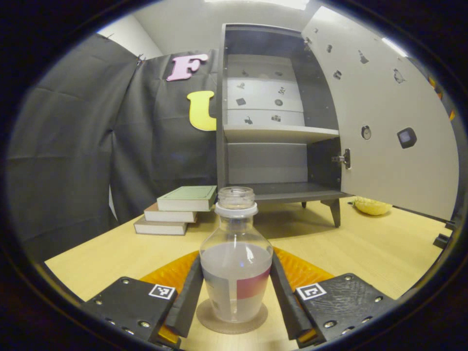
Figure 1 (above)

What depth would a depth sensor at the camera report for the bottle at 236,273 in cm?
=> 8.9
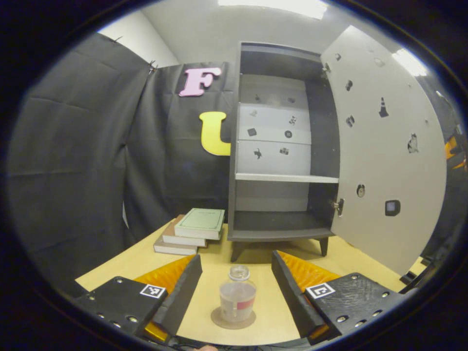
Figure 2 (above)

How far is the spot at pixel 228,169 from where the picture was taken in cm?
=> 91.6
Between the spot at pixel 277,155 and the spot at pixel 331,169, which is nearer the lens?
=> spot at pixel 331,169
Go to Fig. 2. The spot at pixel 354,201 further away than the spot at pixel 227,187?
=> No
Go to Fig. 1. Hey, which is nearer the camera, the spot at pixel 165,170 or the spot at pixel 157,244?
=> spot at pixel 157,244
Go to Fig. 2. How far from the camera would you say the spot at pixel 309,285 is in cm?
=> 7.6
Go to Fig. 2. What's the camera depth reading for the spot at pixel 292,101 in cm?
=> 72.2
